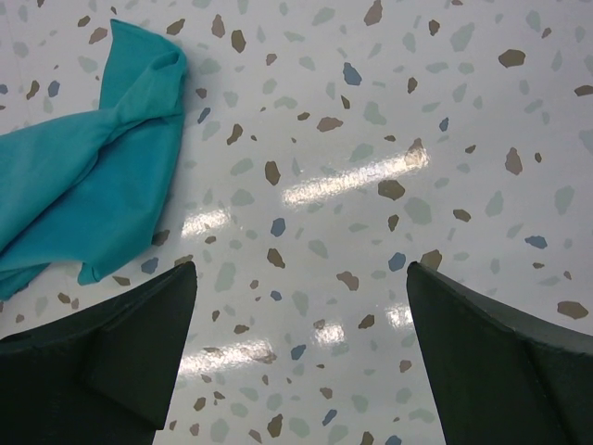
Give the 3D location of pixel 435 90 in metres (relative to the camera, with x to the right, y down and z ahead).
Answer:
(0.104, -0.109, 0.286)

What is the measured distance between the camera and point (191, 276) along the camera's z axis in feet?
0.469

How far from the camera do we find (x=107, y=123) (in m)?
0.293

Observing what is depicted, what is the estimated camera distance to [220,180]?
31.2 centimetres

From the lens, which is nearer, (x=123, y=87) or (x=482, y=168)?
(x=482, y=168)

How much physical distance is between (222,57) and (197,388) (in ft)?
0.938

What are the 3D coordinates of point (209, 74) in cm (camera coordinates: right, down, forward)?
(-8.2, -13.3, 31.5)

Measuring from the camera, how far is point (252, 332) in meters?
0.305

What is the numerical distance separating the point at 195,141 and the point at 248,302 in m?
0.146

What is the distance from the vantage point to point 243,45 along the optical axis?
311mm

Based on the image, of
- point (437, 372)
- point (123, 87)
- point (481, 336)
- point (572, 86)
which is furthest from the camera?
point (123, 87)

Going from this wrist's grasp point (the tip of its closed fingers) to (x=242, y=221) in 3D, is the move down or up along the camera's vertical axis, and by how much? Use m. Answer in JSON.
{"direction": "up", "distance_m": 0.024}

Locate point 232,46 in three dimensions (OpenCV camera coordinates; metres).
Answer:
(-0.062, -0.156, 0.312)

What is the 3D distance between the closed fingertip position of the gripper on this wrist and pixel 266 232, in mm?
159

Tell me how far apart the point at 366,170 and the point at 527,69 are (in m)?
0.144

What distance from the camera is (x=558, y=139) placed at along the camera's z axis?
0.891ft

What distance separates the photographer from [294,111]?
0.303 metres

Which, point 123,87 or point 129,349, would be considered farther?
point 123,87

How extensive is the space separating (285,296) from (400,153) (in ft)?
0.485

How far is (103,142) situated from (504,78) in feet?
1.064

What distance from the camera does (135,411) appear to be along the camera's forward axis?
0.314 feet

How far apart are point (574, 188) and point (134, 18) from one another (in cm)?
39.4

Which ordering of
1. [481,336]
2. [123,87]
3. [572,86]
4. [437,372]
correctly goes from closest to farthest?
[481,336] → [437,372] → [572,86] → [123,87]

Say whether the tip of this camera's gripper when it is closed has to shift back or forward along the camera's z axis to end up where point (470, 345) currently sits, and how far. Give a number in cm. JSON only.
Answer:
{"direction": "back", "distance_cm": 5.7}

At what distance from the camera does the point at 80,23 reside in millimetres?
335

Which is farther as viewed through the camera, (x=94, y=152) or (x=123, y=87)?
(x=123, y=87)

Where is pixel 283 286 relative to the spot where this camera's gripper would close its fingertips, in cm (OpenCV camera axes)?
(-1.6, 3.0, 15.2)
